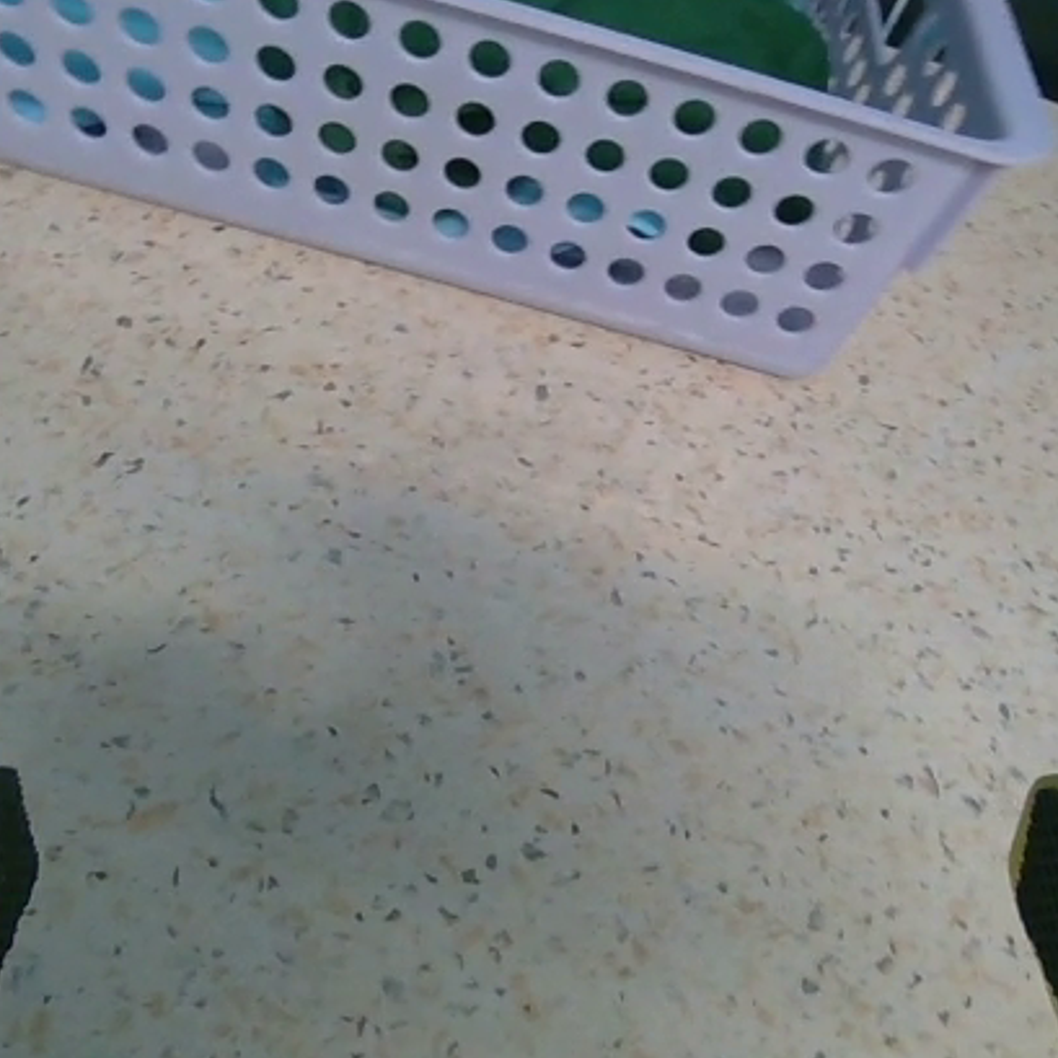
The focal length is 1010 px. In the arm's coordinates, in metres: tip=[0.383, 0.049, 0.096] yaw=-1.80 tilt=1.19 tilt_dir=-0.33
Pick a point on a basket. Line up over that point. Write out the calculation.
Basket: at (208, 68)
Going straight down, the gripper lands at: (381, 1019)
Gap right in the image ≈ -0.061 m
Gap up in the image ≈ 0.169 m
Image right, in the arm's axes = (cos(yaw), sin(yaw)) = (cos(-1.80), sin(-1.80)) = (-0.227, -0.974)
Image up, in the arm's axes = (-sin(yaw), cos(yaw)) = (0.974, -0.227)
Move = gap right × image right + gap up × image up = -0.061 × (-0.227, -0.974) + 0.169 × (0.974, -0.227) = (0.178, 0.021) m
Goal = tip + move = (0.383, 0.049) + (0.178, 0.021) = (0.561, 0.070) m
Distance to move = √(0.178² + 0.021²) = 0.179 m
Lined up before moving (within 0.02 m)? 0.179 ≥ 0.02, so no
